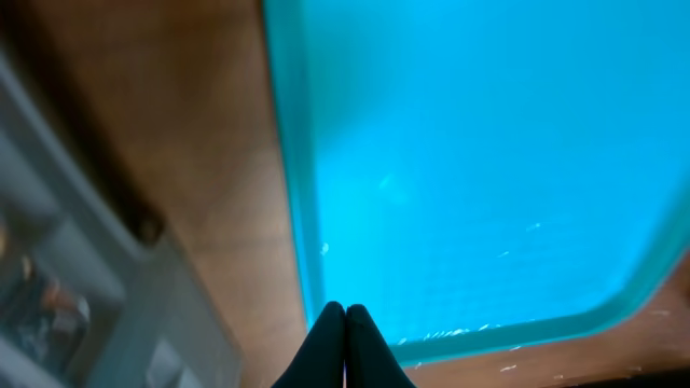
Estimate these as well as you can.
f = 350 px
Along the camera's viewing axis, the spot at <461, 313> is 30.4 centimeters out.
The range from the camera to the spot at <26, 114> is 12.9 centimeters.
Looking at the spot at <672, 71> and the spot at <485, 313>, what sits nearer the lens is the spot at <672, 71>.
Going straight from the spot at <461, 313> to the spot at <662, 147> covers 18.8 centimeters.
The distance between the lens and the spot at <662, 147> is 23.0 centimeters.
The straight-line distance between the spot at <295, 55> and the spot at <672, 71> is 21.3 centimeters.
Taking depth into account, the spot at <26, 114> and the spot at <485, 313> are 33.0 centimeters apart.
